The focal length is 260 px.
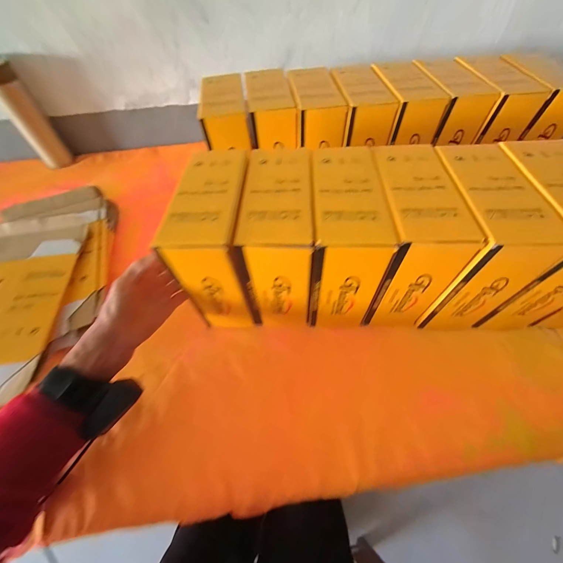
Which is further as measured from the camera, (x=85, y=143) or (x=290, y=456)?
(x=85, y=143)

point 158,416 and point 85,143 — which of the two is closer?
point 158,416

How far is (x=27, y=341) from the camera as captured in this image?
364 millimetres

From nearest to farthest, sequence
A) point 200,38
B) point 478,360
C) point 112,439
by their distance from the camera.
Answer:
point 112,439
point 478,360
point 200,38

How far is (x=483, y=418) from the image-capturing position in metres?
0.33

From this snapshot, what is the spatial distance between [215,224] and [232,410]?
0.25 meters

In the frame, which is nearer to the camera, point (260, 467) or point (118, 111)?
point (260, 467)

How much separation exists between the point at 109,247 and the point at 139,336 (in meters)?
0.28

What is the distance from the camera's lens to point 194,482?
1.006 ft

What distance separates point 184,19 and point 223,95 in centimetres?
28.3

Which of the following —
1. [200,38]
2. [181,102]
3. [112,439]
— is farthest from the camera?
[181,102]

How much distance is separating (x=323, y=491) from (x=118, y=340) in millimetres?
294

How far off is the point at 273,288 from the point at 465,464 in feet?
0.99

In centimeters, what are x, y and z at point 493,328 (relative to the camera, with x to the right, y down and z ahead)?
(31.2, 6.9, 38.1)

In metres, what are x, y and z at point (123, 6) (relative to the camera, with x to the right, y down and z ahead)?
(-0.326, -0.568, 0.535)

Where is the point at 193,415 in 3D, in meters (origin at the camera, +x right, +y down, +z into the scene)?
(-0.117, 0.178, 0.344)

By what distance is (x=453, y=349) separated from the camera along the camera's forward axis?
15.05 inches

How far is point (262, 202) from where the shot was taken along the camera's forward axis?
0.965 ft

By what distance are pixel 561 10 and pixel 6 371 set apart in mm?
1380

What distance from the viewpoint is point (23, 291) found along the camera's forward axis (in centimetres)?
39.9

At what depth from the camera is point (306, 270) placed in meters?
0.28

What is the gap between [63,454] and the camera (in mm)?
269

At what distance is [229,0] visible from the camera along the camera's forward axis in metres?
0.56
